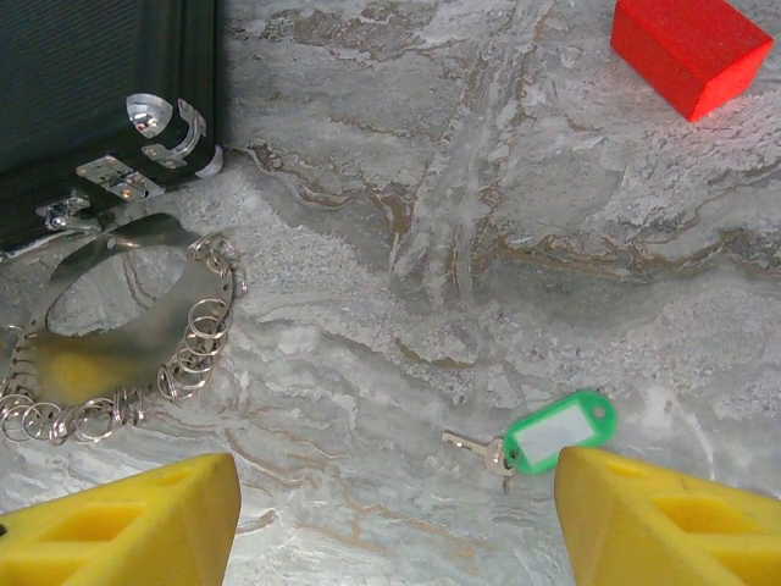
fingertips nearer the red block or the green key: green key
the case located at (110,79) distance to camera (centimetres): 25
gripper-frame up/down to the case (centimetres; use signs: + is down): -7
